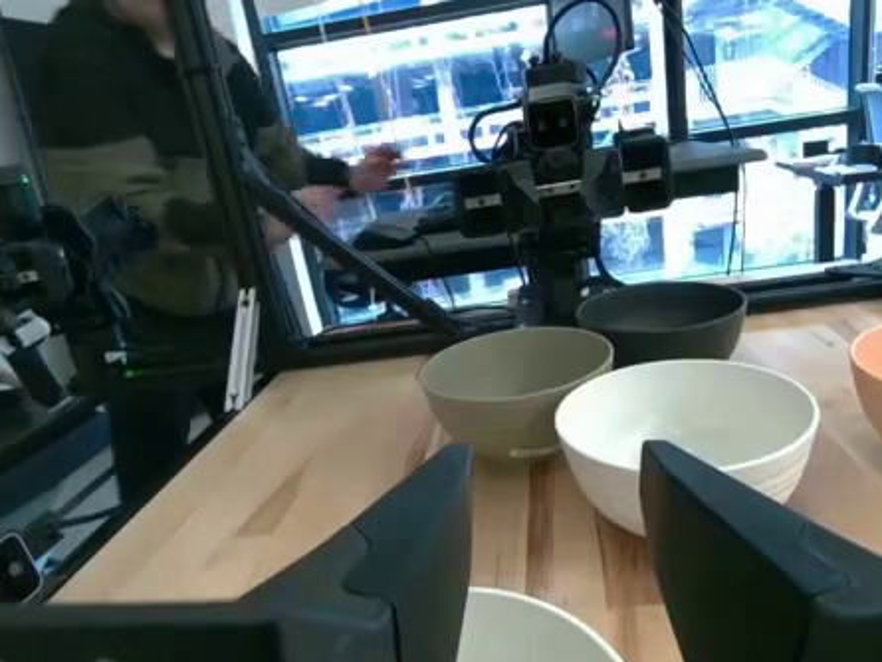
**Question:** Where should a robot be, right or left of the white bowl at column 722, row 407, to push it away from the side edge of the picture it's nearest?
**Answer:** Right.

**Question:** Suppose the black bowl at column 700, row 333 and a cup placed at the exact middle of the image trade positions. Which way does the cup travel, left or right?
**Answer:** Right.

